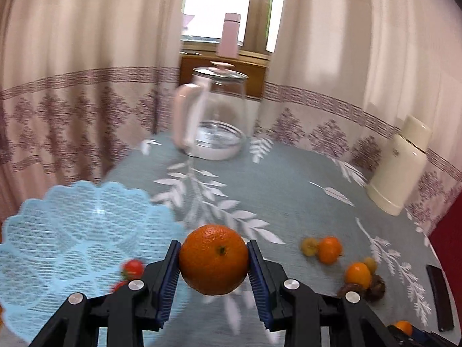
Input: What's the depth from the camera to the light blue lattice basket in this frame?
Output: 0.208 m.
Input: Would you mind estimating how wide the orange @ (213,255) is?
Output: 0.036 m.
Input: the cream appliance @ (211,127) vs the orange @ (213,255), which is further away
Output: The cream appliance.
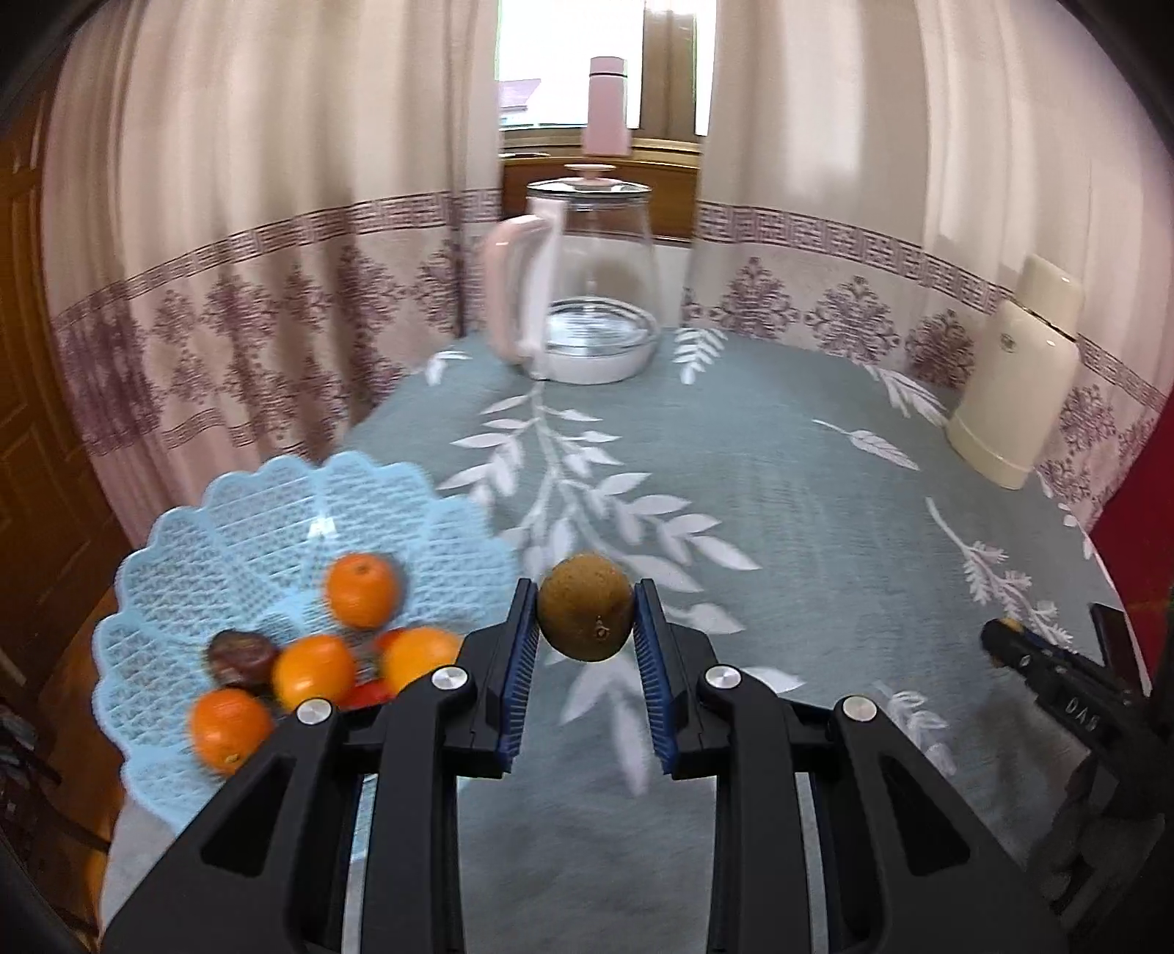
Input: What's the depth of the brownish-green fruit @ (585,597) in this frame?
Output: 0.109 m.
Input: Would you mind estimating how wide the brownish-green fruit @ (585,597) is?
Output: 0.025 m.
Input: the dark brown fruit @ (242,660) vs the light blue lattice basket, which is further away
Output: The light blue lattice basket.
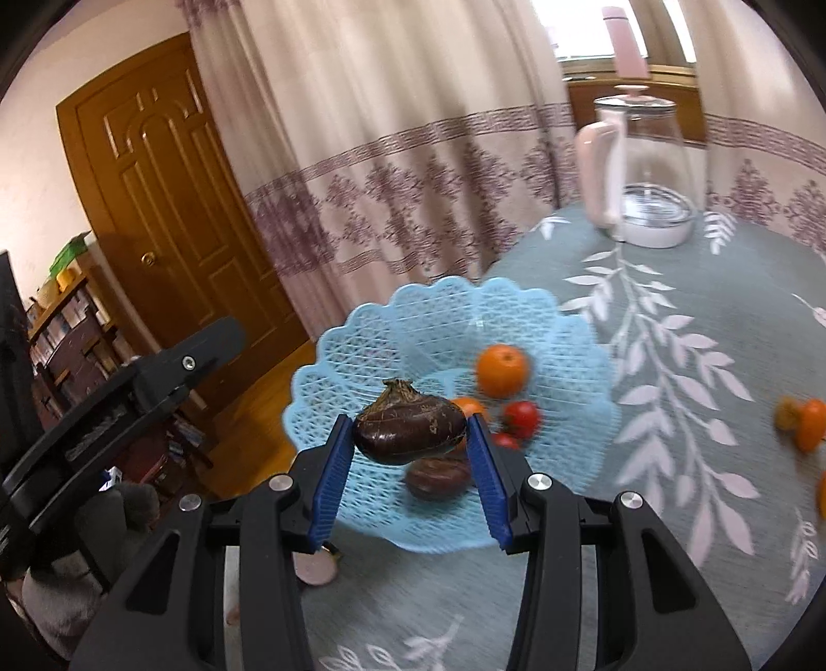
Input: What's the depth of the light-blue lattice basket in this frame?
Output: 0.280 m.
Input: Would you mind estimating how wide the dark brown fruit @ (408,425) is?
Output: 0.036 m.
